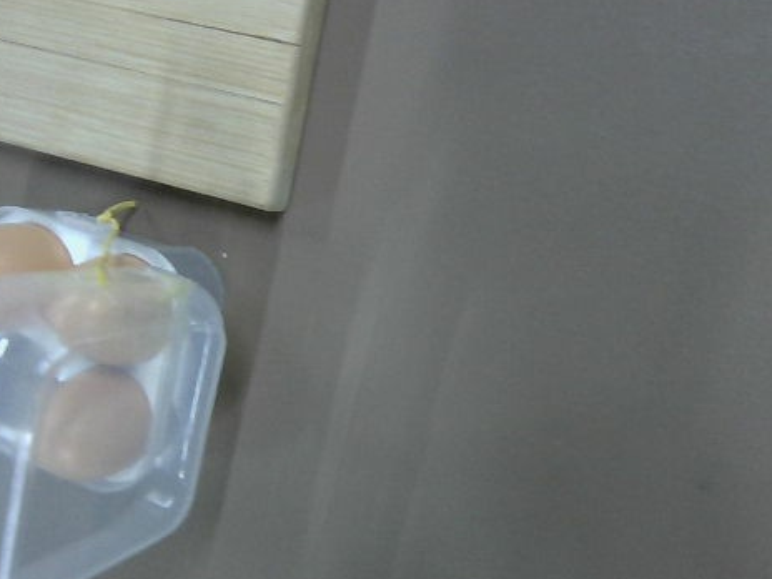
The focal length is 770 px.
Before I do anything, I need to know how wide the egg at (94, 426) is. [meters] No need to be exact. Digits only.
0.04
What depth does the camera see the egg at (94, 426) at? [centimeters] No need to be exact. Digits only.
27
